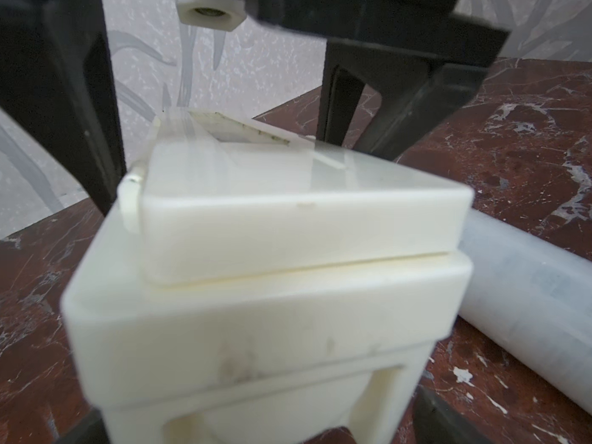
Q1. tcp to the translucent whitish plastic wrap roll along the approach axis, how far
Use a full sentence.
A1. Moving straight along its axis, the tool tip reaches the level of the translucent whitish plastic wrap roll after 3.8 cm.

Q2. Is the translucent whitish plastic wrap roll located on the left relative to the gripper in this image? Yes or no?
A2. no

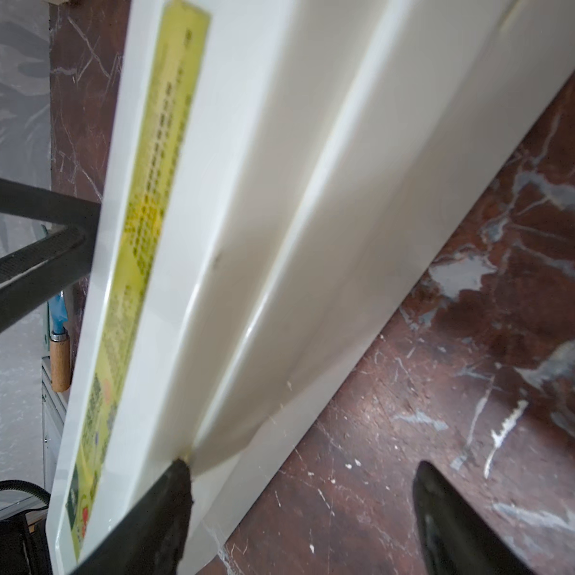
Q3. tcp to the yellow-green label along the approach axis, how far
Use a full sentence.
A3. Moving straight along its axis, the tool tip reaches the level of the yellow-green label after 1.7 cm.

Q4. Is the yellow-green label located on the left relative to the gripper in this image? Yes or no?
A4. yes

